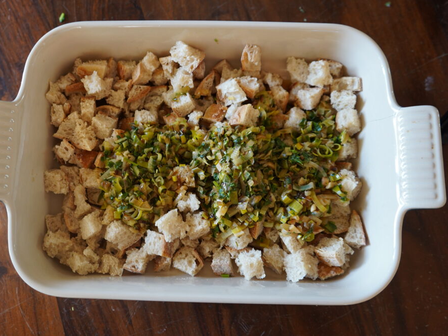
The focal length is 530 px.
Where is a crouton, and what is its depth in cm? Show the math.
Position in the image: (332, 251)
Edges: (314, 249), (352, 253)
Apparent size = sqrt((352 - 314)**2 + (253 - 249)**2) = 38 px
Real size ~ 3.5 cm
Distance from the camera = focal length * real size / apparent size = 530 * 3.5 / 38 = 48.8 cm
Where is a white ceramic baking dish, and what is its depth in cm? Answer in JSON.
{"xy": [380, 158], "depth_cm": 48.3}
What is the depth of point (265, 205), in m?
0.49
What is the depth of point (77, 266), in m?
0.49
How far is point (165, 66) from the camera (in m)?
0.52
